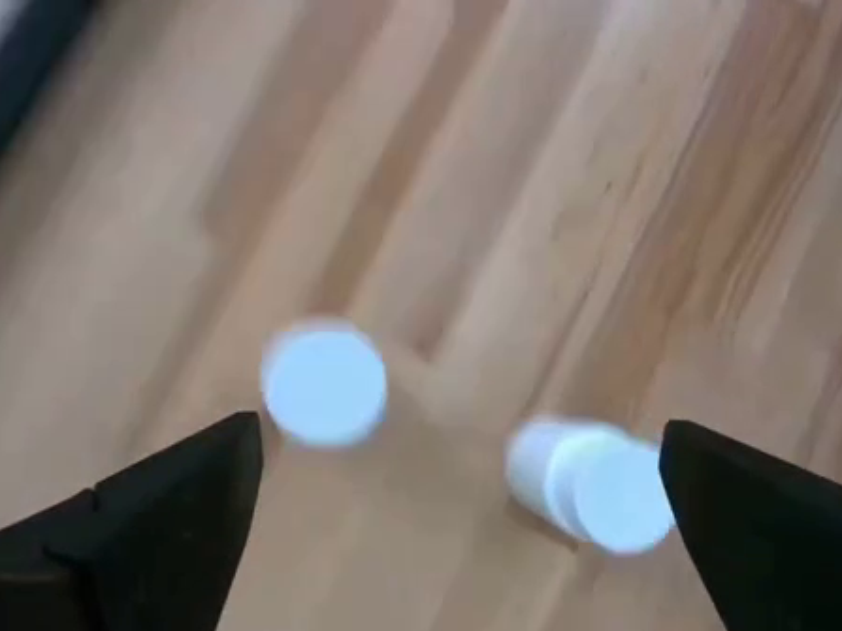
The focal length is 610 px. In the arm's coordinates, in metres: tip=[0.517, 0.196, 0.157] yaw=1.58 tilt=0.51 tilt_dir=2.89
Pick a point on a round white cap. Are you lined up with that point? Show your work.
Round white cap: pixel (323, 366)
Spot straight below the gripper: (392, 440)
Offset right in the picture ≈ -0.029 m
Offset up in the picture ≈ 0.023 m
Picture right, in the arm's axes = (cos(yaw), sin(yaw)) = (cos(1.58), sin(1.58)) = (-0.009, 1.000)
Picture up, in the arm's axes = (-sin(yaw), cos(yaw)) = (-1.000, -0.009)
Move = offset right × picture right + offset up × picture up = -0.029 × (-0.009, 1.000) + 0.023 × (-1.000, -0.009) = (-0.023, -0.029) m
Target = tip + move = (0.517, 0.196) + (-0.023, -0.029) = (0.494, 0.167) m
Distance to move = √((-0.023)² + (-0.029)²) = 0.037 m
Lined up (within 0.02 m)? 0.037 ≥ 0.02, so no
